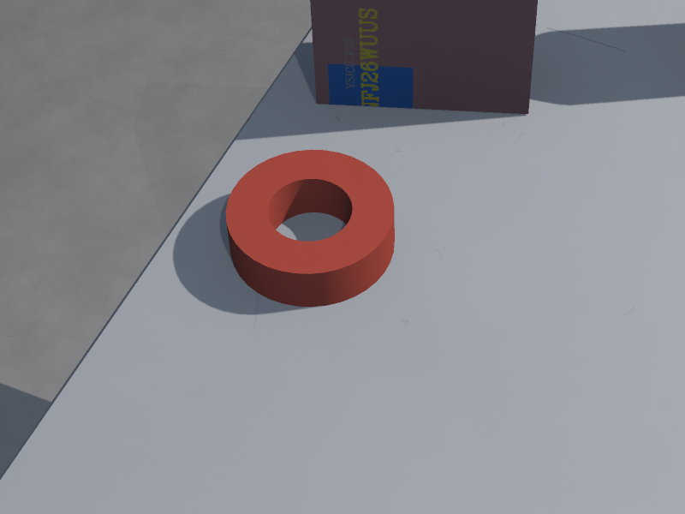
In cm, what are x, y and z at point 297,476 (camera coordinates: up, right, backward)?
(-7.5, -1.5, -51.9)

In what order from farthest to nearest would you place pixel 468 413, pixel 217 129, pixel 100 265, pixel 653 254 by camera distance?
pixel 217 129 > pixel 100 265 > pixel 653 254 > pixel 468 413

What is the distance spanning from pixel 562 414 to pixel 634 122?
0.494 ft

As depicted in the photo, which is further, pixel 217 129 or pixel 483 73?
pixel 217 129

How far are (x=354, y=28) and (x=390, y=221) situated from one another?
0.09 m

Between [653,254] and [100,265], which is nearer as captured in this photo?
[653,254]

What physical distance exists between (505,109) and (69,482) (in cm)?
23.8

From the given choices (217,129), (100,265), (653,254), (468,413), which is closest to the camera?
(468,413)

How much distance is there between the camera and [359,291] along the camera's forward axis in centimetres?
57.0

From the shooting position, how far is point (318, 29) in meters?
0.61

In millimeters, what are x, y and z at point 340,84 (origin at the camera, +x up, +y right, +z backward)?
(71, -1, -628)

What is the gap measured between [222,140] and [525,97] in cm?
130.7

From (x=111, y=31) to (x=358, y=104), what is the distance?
4.826 feet

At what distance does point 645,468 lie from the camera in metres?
0.52

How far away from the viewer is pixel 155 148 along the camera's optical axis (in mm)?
1903

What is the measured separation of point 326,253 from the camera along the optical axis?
0.56 meters

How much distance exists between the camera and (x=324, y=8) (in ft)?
1.97

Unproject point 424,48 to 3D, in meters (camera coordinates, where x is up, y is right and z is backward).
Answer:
(0.083, 0.033, -0.609)

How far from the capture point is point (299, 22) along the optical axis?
2.05 m

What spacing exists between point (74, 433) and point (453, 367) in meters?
0.14

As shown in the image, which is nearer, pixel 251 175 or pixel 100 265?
pixel 251 175

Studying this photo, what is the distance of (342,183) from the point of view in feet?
1.91

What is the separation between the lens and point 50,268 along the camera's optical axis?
1.78 meters
